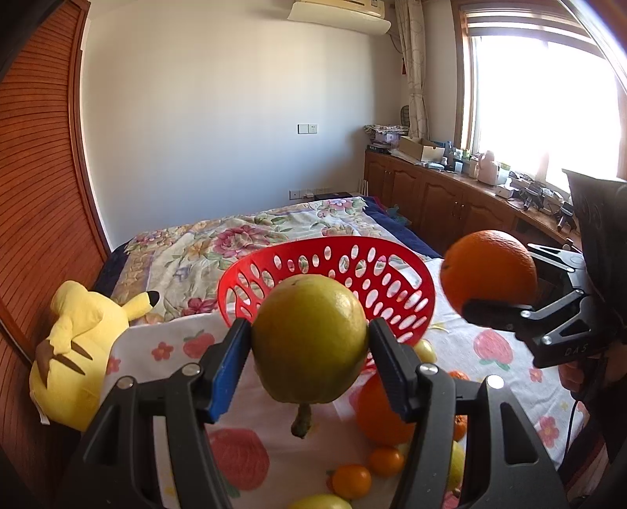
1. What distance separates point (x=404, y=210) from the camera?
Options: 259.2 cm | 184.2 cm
184.2 cm
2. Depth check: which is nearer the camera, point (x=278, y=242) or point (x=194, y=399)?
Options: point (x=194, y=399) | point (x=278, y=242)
point (x=194, y=399)
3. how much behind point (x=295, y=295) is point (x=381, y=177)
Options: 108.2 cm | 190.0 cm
190.0 cm
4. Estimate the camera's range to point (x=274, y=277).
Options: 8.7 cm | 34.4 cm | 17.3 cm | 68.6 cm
34.4 cm
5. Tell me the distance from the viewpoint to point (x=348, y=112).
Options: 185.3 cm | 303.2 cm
185.3 cm
